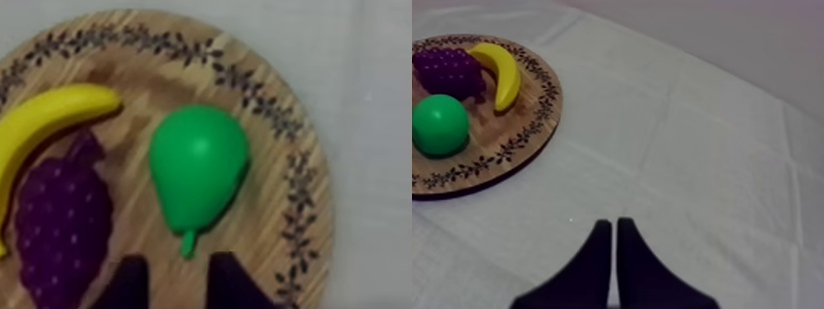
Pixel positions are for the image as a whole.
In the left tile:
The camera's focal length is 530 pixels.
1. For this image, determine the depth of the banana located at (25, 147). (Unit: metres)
Around 0.396 m.
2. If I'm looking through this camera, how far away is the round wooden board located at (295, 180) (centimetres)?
Around 35.7 cm.
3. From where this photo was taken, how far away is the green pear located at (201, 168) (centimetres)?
Around 32.9 cm.
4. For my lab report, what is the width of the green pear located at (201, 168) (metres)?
Around 0.065 m.
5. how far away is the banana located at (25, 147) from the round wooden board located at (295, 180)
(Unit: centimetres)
Around 20.1 cm.
